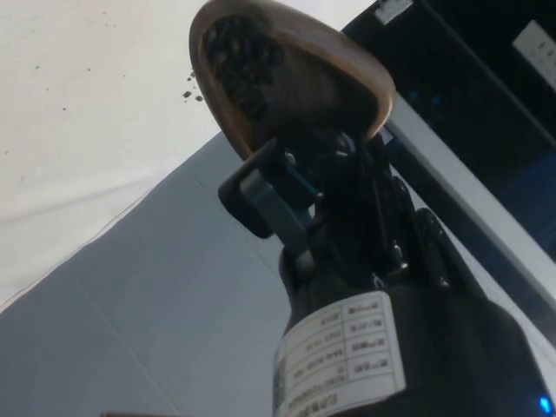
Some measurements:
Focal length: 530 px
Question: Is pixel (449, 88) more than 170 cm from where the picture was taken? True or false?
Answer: True.

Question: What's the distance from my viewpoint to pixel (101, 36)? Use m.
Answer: 0.414

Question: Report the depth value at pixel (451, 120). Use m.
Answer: 2.493

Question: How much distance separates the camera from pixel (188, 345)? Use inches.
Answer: 52.7

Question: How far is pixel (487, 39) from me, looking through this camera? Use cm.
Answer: 230.7

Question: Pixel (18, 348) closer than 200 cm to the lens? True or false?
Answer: True.

